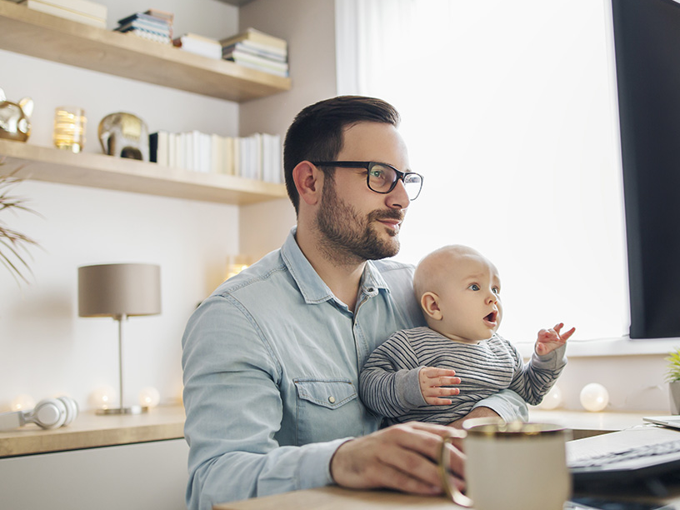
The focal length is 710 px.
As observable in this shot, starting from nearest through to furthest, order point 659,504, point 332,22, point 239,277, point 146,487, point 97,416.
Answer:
point 659,504 < point 239,277 < point 146,487 < point 97,416 < point 332,22

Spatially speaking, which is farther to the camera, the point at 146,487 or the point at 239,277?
the point at 146,487

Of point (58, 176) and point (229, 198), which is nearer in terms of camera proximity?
point (58, 176)

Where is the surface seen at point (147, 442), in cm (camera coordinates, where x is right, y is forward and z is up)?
(-66, 248, -65)

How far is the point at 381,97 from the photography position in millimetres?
3140

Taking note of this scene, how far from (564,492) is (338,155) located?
1107mm

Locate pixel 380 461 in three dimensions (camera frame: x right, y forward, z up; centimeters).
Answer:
(4, 77, -22)

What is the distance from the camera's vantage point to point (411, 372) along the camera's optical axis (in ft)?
4.11

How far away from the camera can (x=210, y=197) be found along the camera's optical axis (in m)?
3.62

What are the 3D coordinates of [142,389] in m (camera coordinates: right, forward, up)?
(-0.91, 3.36, -0.63)

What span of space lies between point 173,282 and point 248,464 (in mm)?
2681

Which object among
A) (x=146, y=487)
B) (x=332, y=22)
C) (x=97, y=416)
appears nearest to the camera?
(x=146, y=487)

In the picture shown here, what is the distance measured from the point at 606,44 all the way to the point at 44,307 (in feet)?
8.20

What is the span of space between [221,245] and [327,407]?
2.57 metres

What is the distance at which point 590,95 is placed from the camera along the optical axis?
2484 mm

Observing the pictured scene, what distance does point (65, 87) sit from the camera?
3.29m

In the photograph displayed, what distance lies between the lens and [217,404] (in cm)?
110

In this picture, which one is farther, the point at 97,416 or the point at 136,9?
the point at 136,9

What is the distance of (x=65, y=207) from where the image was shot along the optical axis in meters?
3.22

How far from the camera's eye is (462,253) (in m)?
1.59

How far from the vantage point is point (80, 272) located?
9.84ft

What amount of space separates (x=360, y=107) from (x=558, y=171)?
1.24 m

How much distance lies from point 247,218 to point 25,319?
1.20m
